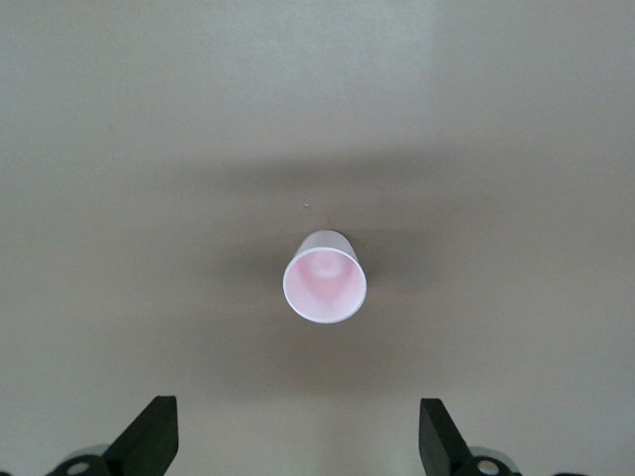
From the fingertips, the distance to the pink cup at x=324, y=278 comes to 0.283 metres.
